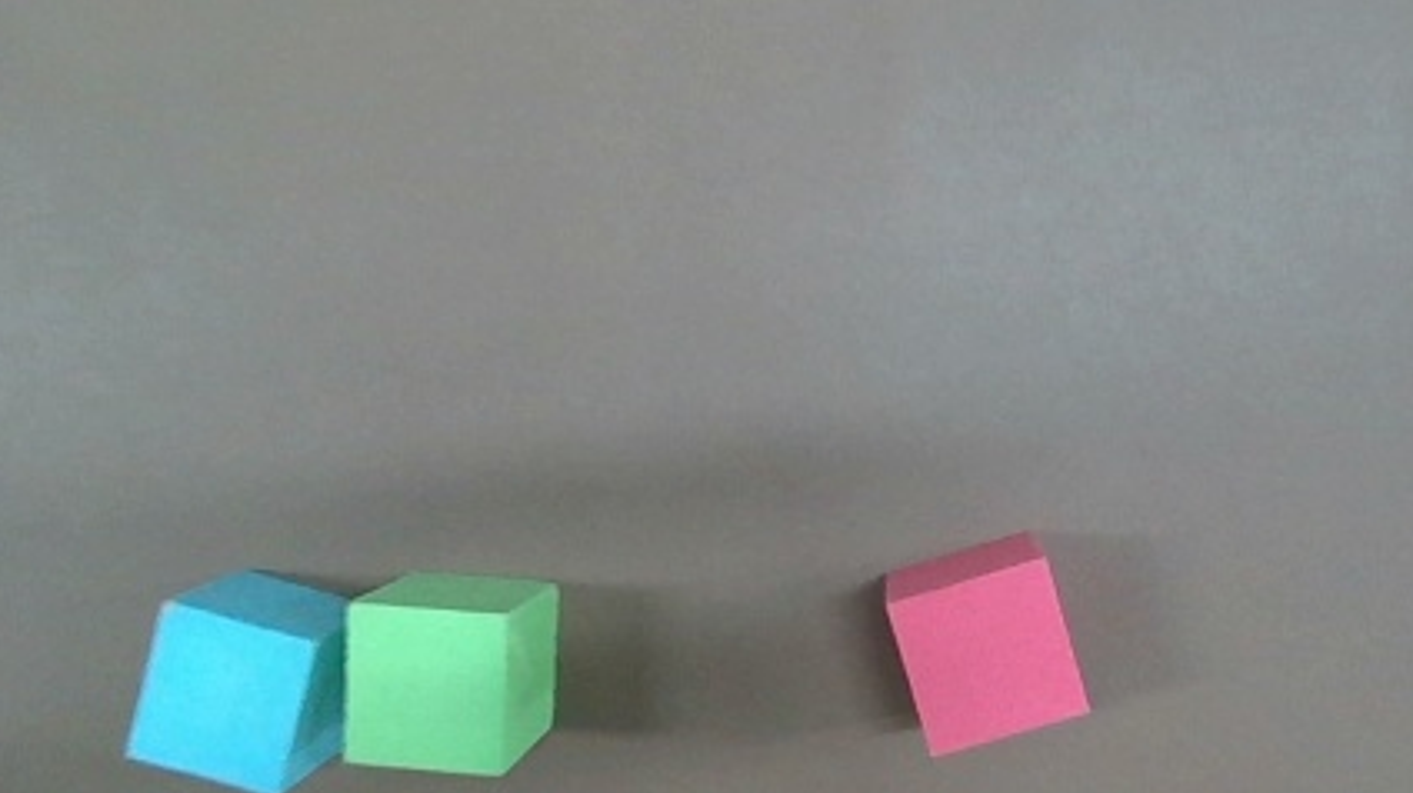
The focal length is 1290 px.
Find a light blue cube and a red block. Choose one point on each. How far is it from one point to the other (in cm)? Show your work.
Light blue cube: pixel (244, 684), depth ≈ 46.8 cm
Red block: pixel (988, 644), depth ≈ 46.3 cm
Offset in the image plane ≈ 27.1 cm
Depth offset = 46.8 - 46.3 = 0.5 cm
Total distance = sqrt(offset in the image plane^2 + depth offset^2) = sqrt(27.1^2 + 0.5^2) = 27.1 cm
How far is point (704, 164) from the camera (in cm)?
51.0
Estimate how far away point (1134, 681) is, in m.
0.522
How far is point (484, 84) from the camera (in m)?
0.510
